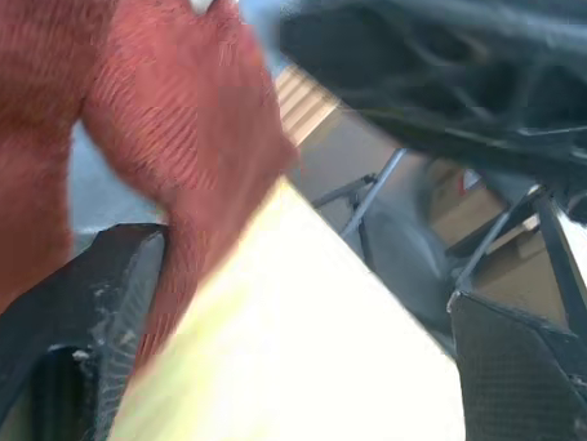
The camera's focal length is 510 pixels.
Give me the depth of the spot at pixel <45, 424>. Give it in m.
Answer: Approximately 0.061 m.
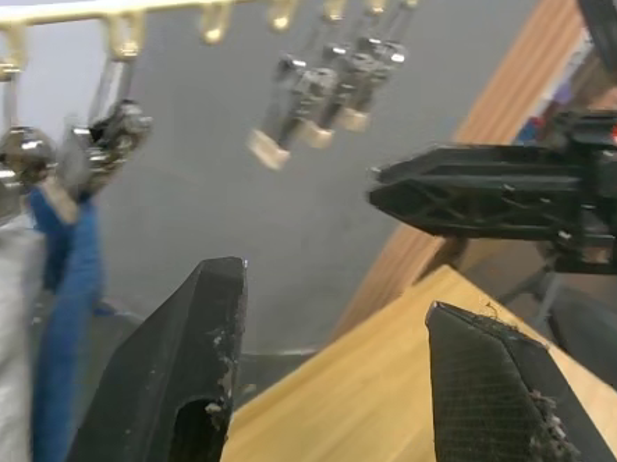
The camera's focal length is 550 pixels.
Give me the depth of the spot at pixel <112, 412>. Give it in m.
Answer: Approximately 0.061 m.
